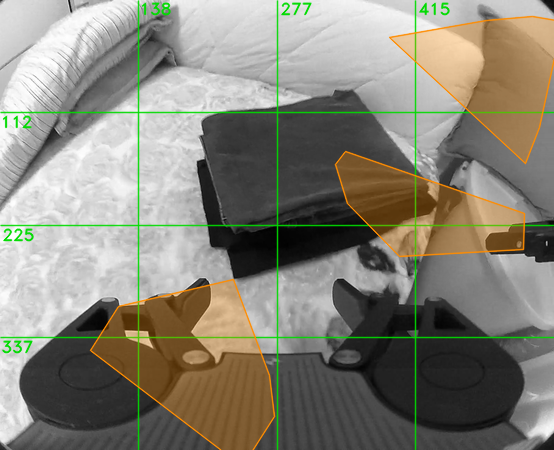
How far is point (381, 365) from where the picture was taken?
approx. 4.7 cm
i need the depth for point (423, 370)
approx. 4.1 cm
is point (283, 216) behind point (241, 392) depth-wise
yes
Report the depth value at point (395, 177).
approx. 30.7 cm
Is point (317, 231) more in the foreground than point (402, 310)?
no
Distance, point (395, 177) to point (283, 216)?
approx. 19.9 cm
